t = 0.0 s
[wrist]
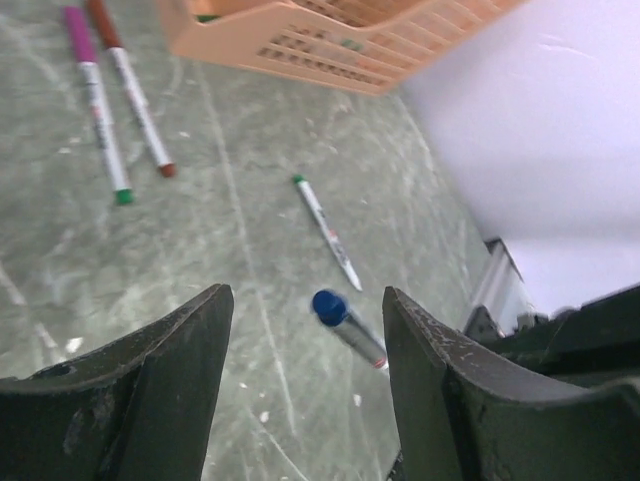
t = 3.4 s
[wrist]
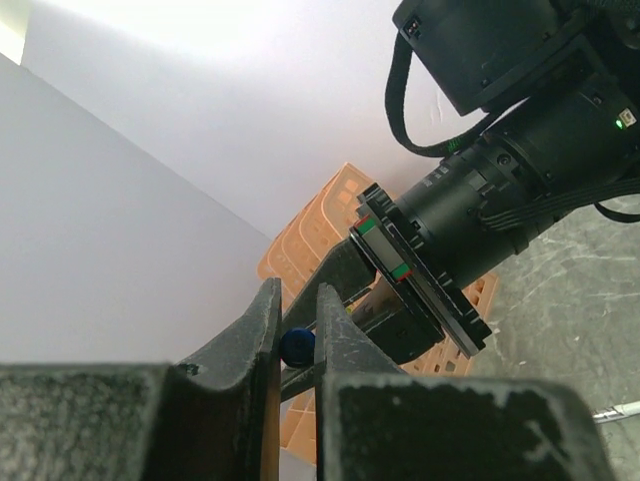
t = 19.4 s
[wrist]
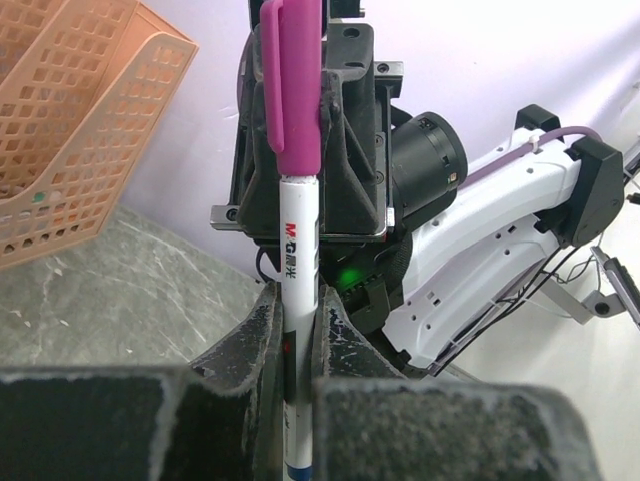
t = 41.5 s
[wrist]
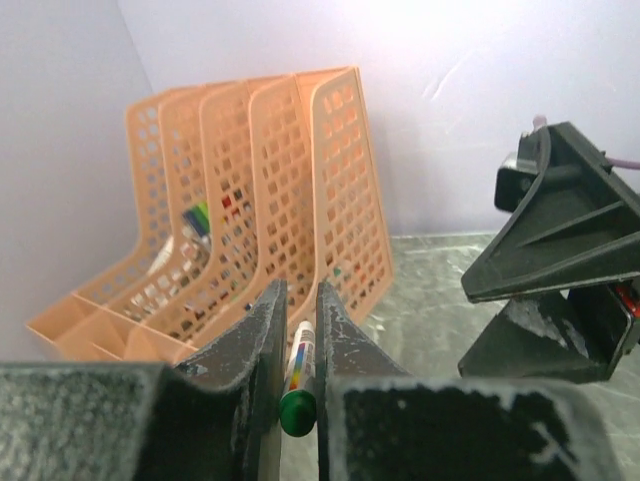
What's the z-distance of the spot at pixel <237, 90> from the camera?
about 523 mm
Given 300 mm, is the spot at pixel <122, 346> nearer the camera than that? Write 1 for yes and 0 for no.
0
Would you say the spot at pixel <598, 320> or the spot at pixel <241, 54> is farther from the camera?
the spot at pixel <241, 54>
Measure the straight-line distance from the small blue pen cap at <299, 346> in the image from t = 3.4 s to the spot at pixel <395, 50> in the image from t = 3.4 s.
about 168 mm
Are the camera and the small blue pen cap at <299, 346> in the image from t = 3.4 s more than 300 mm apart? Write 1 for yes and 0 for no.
0
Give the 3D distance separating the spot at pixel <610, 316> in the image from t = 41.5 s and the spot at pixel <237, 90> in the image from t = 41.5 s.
about 451 mm
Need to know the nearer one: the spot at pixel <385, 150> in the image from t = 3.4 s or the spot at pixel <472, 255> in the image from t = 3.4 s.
the spot at pixel <472, 255> in the image from t = 3.4 s
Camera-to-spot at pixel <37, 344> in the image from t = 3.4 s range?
about 631 mm
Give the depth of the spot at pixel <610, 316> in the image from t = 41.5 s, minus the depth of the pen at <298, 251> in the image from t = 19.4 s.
109 mm
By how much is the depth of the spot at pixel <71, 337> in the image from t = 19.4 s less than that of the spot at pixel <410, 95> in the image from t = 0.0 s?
322 mm
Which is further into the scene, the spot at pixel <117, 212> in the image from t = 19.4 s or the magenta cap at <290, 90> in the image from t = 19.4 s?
the spot at pixel <117, 212> in the image from t = 19.4 s
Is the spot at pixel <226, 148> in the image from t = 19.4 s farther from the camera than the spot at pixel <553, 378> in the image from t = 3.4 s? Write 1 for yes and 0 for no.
1
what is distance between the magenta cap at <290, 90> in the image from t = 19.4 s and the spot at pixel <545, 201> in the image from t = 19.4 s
about 329 mm
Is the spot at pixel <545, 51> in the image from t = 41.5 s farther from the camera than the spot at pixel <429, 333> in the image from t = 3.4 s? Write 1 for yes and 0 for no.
1
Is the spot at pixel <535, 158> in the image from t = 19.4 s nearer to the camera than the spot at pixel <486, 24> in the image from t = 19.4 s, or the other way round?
the spot at pixel <535, 158> in the image from t = 19.4 s
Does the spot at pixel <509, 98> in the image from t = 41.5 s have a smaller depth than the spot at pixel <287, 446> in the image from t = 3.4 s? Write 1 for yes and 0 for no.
1
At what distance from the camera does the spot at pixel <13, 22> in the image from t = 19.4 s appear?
about 450 mm
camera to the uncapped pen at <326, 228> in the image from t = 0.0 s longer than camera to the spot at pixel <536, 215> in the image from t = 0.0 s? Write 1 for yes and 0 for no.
0
